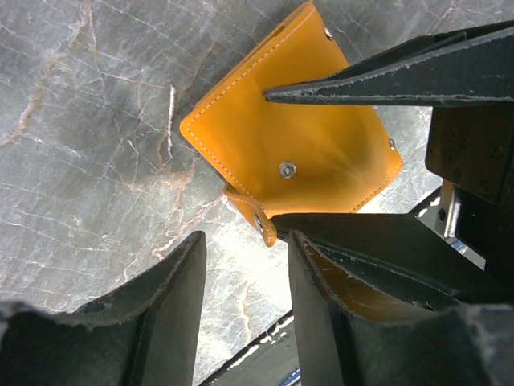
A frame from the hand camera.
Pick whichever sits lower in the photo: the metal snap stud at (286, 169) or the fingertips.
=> the fingertips
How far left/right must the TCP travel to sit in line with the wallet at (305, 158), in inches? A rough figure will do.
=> right: 1
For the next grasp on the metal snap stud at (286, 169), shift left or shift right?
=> right
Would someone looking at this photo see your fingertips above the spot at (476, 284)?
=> yes
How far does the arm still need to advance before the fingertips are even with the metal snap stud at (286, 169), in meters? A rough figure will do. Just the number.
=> 0.04
